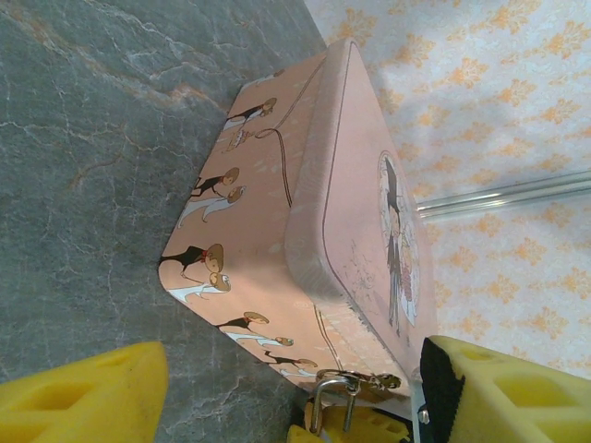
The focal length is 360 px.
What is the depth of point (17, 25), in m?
0.132
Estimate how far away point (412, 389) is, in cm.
18.4
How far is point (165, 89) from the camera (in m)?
0.195
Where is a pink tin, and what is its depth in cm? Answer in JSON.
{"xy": [296, 249], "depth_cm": 12.3}
